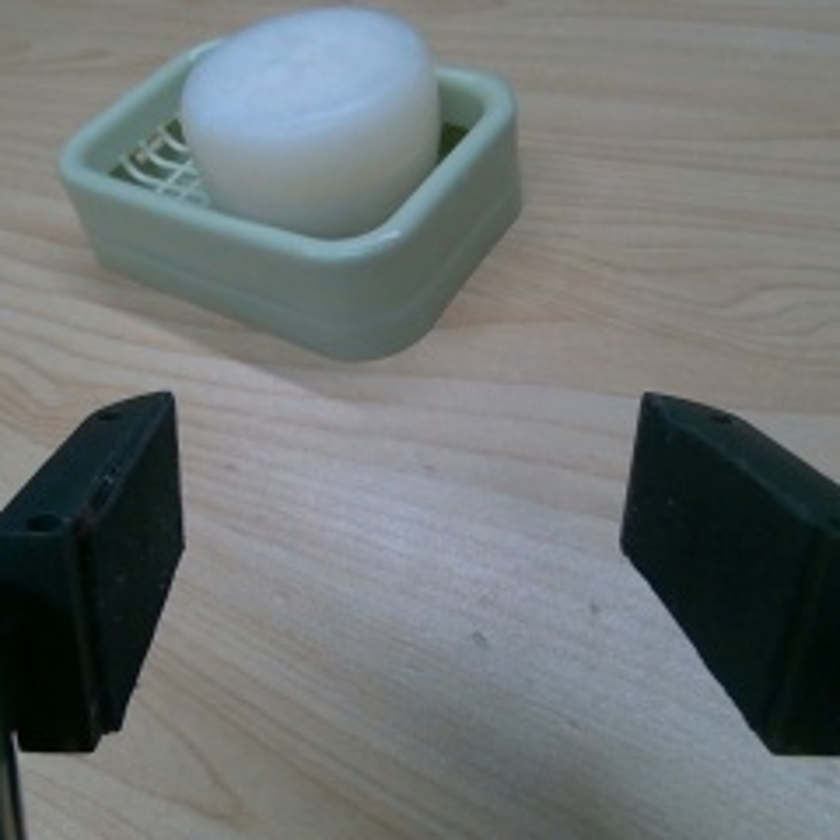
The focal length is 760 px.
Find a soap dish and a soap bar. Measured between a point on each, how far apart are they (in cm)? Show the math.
Soap dish: pixel (337, 292), depth ≈ 18.0 cm
Soap bar: pixel (309, 113), depth ≈ 17.6 cm
Gap across the image ≈ 4.1 cm
Depth gap = 18.0 − 17.6 = 0.4 cm
Straight-line distance = √(gap across the image² + depth gap²) = √(4.1² + 0.4²) = 4.1 cm
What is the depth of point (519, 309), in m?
0.197
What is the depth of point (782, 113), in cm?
22.6
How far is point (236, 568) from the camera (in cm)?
16.6
